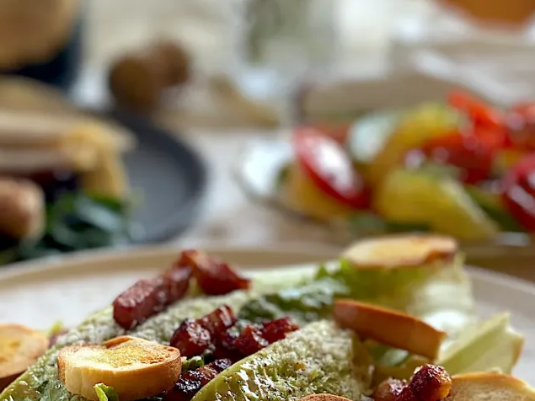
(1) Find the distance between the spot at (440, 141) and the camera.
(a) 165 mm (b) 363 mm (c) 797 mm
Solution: c
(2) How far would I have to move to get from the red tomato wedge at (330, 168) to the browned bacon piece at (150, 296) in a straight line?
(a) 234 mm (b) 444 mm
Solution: a
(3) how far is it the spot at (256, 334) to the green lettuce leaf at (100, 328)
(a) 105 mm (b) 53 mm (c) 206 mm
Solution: b
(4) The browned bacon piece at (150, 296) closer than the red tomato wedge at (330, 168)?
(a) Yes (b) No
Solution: a
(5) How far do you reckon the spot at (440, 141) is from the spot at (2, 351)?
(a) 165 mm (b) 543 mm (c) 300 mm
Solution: c
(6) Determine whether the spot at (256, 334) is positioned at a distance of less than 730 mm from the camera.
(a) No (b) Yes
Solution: b
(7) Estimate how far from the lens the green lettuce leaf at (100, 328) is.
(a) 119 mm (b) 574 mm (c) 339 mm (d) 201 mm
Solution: b
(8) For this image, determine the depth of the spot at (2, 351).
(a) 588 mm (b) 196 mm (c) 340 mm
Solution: a
